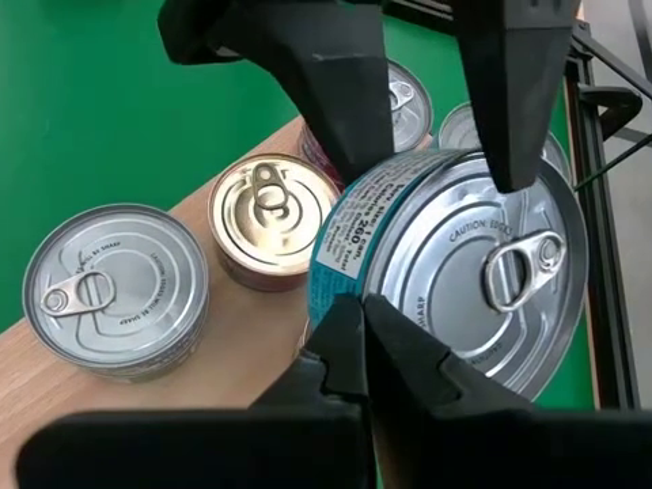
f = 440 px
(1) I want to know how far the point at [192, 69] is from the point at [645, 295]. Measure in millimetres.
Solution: approximately 1820 mm
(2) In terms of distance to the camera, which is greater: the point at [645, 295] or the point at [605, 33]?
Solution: the point at [605, 33]
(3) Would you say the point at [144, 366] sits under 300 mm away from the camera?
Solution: yes
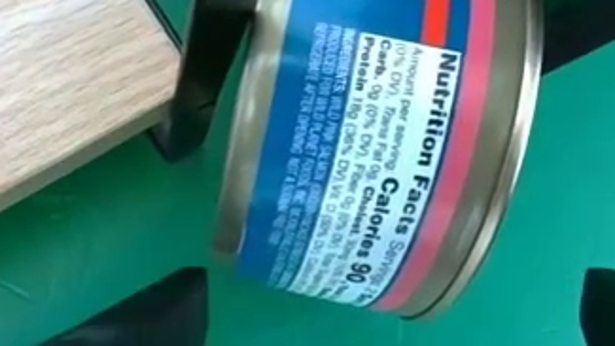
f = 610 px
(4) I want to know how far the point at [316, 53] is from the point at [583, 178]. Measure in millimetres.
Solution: approximately 128 mm
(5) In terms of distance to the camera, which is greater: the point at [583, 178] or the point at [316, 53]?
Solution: the point at [583, 178]
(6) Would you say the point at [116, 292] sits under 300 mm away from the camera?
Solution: yes
